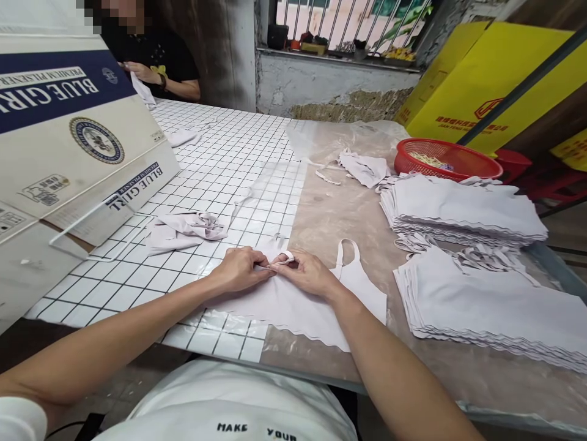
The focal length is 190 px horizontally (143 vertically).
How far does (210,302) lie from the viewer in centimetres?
31.0

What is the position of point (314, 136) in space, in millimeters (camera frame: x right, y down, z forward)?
(84, -473, 838)

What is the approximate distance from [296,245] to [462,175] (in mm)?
529

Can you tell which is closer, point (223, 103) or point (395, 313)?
point (395, 313)

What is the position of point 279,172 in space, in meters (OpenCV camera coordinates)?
(-0.048, -0.206, 0.622)

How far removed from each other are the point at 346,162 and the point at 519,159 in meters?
1.742

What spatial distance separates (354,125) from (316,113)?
1.062 meters

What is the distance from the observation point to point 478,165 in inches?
28.70

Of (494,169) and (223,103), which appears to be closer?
(494,169)

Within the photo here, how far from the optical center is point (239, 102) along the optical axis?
170.3 centimetres

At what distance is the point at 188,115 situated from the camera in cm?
86.2

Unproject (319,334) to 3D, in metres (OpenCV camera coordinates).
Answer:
(0.038, 0.233, 0.302)

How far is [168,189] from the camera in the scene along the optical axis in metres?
0.492

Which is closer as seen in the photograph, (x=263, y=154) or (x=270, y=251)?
(x=270, y=251)

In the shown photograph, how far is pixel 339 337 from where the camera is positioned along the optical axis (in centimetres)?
30.5

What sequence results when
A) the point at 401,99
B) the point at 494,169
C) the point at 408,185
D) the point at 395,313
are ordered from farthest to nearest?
1. the point at 401,99
2. the point at 494,169
3. the point at 408,185
4. the point at 395,313

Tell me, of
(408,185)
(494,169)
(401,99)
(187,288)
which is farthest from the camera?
(401,99)

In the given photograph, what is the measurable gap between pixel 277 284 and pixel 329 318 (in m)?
0.109

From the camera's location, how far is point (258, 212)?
478 millimetres

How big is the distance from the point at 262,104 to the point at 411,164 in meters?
1.733

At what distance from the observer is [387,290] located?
1.266 ft

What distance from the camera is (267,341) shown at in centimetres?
28.7

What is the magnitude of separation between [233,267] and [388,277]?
12.07 inches
